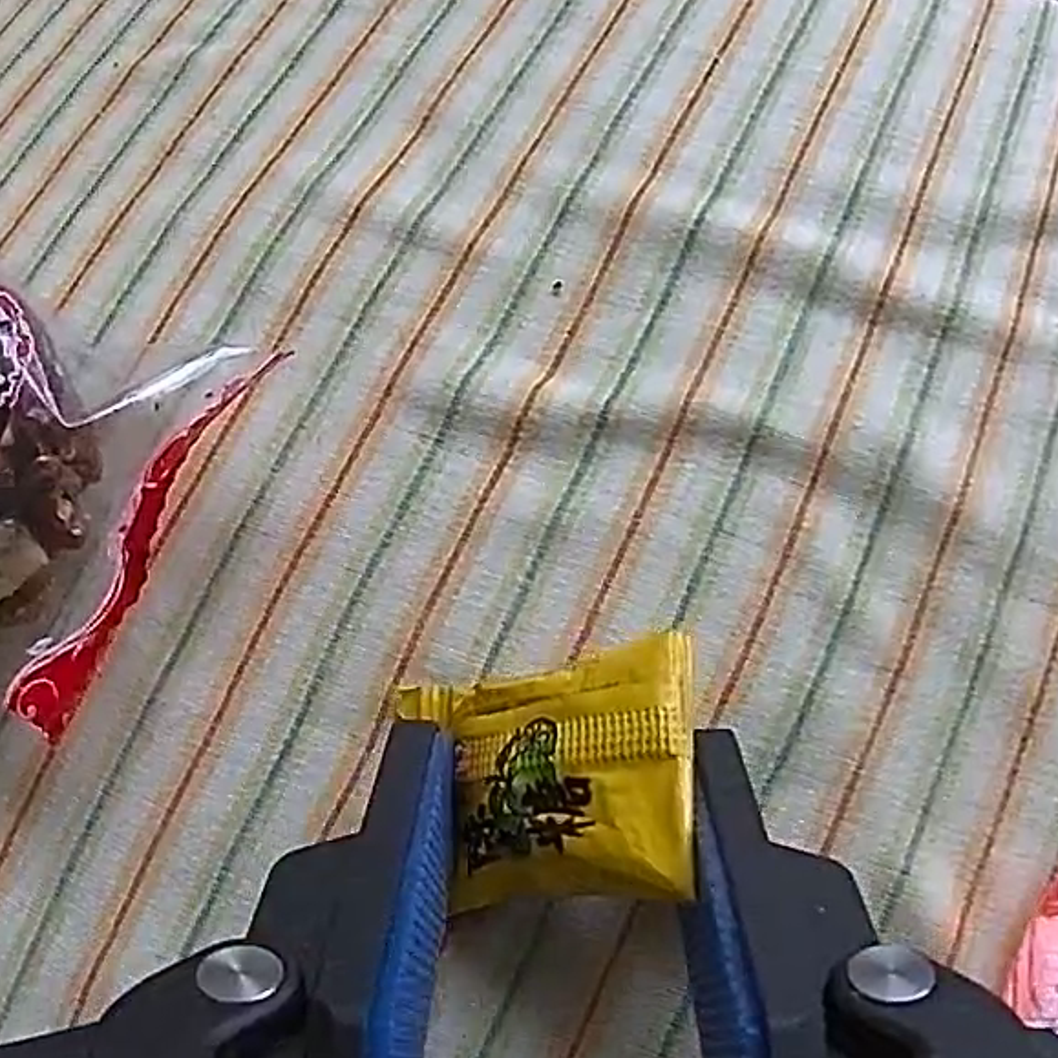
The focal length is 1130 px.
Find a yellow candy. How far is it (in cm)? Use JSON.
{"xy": [576, 768], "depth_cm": 11.0}
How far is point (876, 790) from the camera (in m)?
0.123
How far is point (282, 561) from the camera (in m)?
0.141
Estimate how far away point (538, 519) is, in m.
0.141
